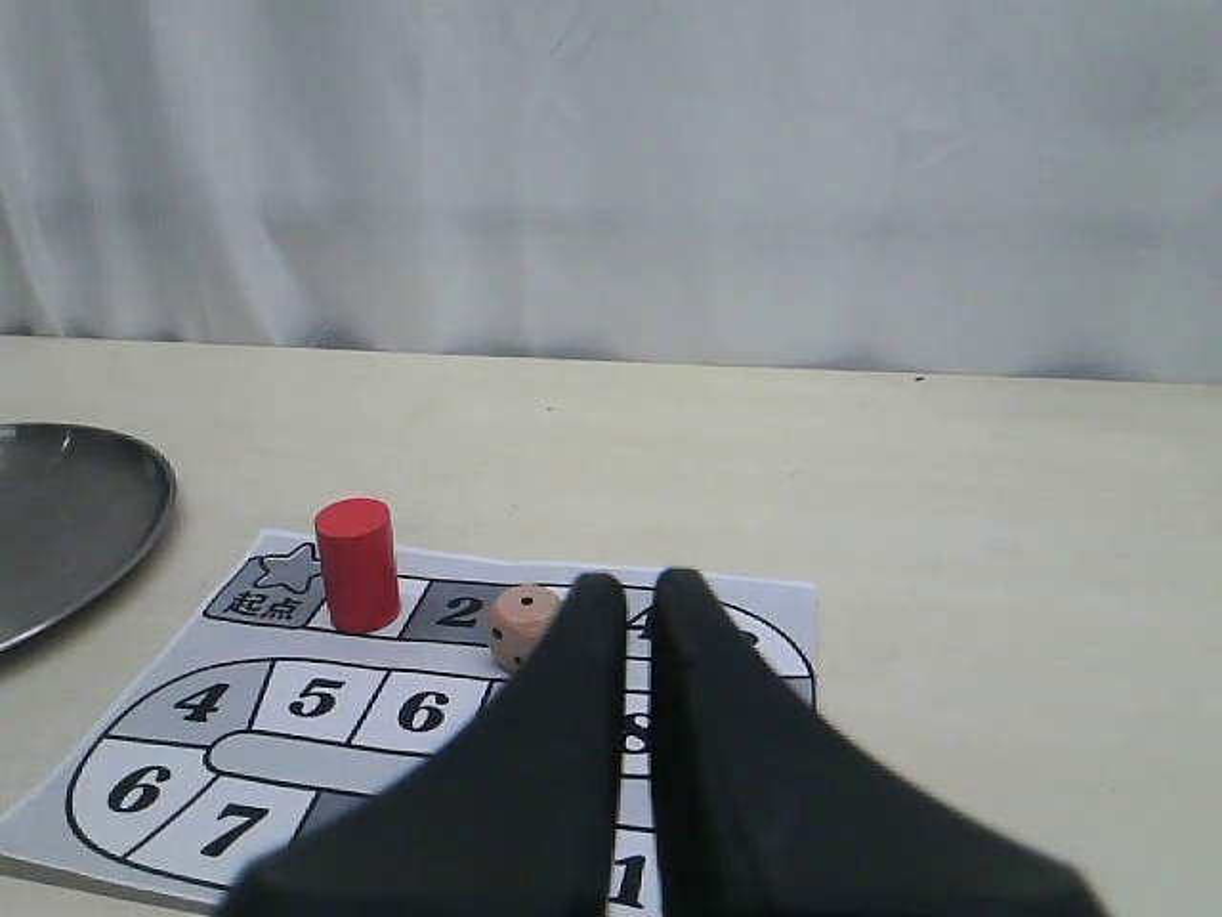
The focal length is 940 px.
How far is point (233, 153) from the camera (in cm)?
71.3
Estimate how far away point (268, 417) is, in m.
0.655
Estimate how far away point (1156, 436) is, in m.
0.624
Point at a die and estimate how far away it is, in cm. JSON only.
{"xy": [524, 610], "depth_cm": 41.6}
